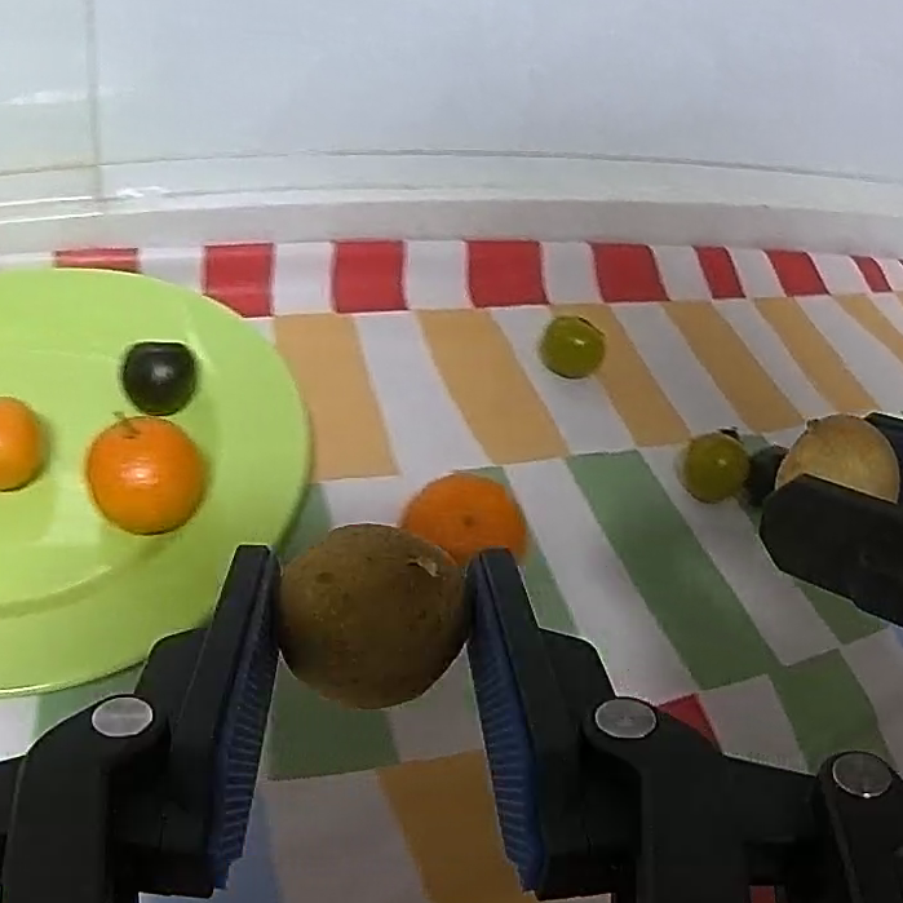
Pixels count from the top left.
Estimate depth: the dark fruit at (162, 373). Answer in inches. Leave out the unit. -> 11.5
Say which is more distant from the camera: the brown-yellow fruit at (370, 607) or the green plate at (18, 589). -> green plate
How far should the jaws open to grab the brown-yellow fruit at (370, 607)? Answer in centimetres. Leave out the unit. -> 2.6
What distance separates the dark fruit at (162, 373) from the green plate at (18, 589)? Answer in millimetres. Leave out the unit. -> 98
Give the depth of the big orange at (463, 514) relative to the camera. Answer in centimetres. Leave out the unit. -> 24.2
